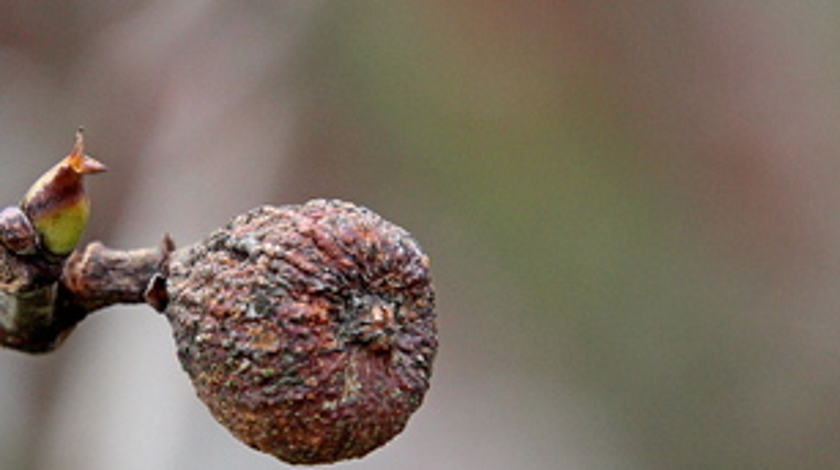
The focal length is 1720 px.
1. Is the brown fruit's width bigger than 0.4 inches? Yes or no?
Yes
